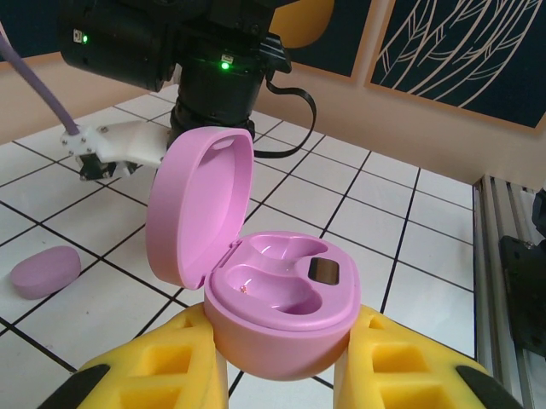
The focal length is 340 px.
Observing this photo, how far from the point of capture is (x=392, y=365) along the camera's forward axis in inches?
2.79

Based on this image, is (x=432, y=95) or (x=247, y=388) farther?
(x=432, y=95)

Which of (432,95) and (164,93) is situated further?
(164,93)

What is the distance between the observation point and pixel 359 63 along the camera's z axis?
67.6 centimetres

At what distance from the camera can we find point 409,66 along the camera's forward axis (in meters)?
0.640

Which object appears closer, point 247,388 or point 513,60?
point 247,388

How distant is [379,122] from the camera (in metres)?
0.714

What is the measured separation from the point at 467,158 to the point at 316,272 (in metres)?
0.707

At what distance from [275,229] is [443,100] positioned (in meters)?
0.443

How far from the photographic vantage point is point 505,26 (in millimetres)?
551

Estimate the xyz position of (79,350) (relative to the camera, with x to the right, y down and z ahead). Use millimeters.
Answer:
(-168, 126, 292)

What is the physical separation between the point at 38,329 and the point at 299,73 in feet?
2.141

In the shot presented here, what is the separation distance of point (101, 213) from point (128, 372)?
16.41 inches

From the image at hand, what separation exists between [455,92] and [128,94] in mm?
660

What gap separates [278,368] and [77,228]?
0.407 m

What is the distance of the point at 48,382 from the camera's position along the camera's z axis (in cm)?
27.0

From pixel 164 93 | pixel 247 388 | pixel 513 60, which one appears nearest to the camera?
pixel 247 388

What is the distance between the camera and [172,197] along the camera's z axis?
69 millimetres

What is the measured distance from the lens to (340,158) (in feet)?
2.103

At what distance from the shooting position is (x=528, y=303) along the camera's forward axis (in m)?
0.399

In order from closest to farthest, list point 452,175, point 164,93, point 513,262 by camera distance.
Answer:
point 513,262 → point 452,175 → point 164,93

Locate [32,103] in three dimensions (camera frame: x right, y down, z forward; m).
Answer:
(-0.393, -0.170, 0.551)

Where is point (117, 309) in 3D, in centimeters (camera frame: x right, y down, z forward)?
(-15.1, 10.1, 32.8)
